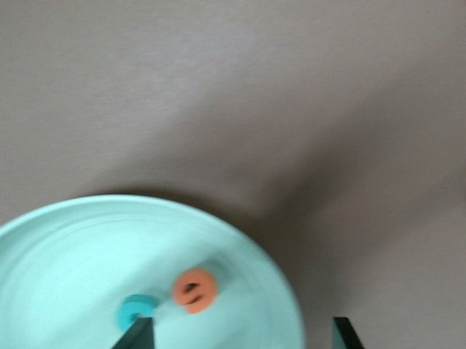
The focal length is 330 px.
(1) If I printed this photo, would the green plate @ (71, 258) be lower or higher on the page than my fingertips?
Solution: higher
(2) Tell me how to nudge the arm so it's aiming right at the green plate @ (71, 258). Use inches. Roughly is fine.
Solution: left by 4, up by 1
